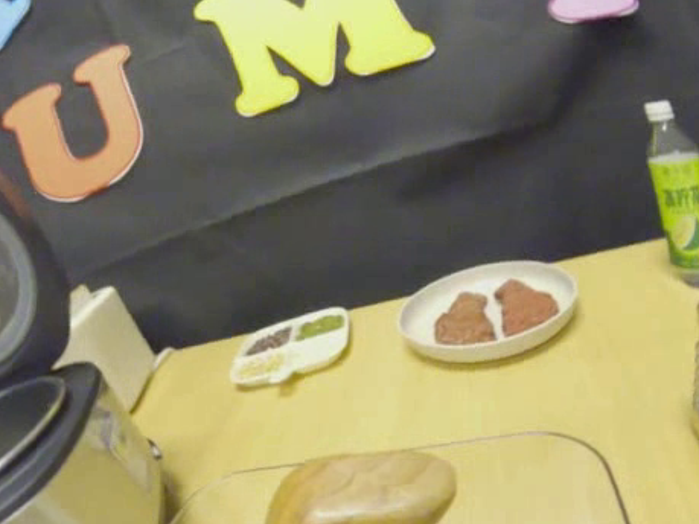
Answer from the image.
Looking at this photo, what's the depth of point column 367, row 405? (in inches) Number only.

18.6

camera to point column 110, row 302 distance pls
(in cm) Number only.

66.9

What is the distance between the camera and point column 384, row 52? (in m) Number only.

0.743

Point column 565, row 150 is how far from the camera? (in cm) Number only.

73.9

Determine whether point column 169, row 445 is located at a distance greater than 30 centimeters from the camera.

Yes

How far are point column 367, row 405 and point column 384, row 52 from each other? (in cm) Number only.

62.2

